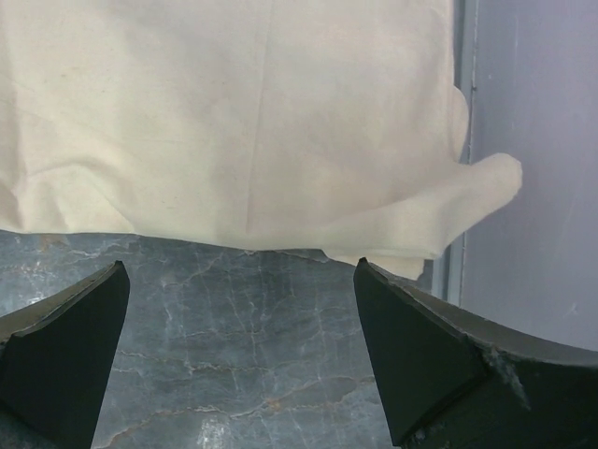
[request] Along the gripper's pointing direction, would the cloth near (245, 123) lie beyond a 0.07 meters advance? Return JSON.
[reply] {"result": true}
